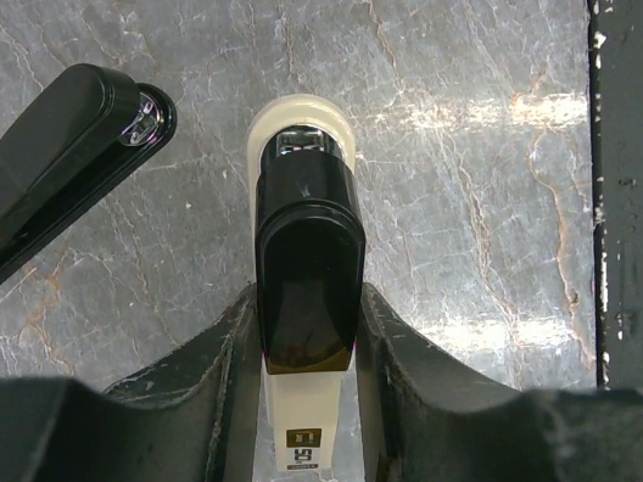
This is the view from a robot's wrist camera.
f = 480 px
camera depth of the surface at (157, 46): 10.1 inches
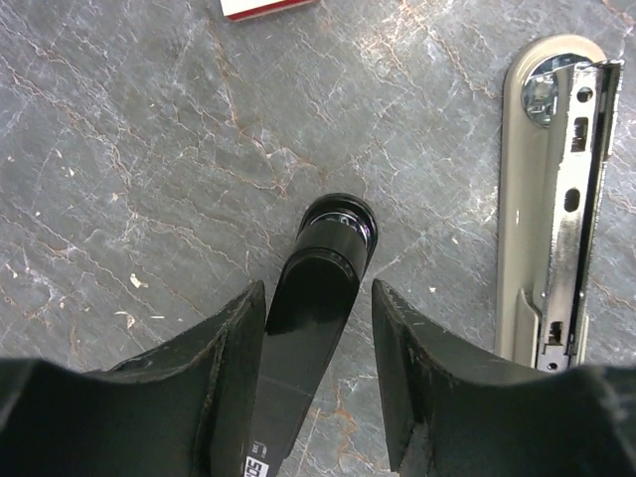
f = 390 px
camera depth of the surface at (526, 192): 6.4 inches
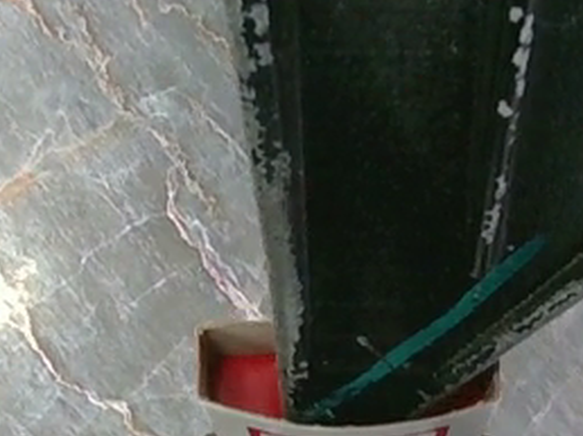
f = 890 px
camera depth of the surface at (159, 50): 7.3 inches
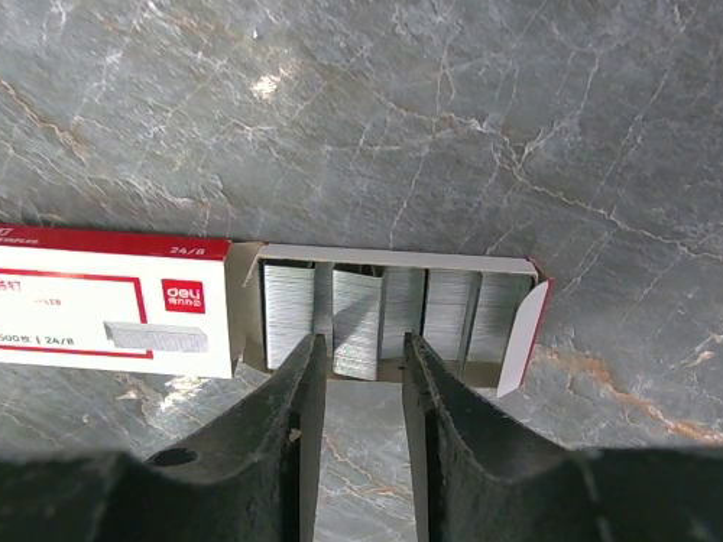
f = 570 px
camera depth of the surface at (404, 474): 7.8 inches
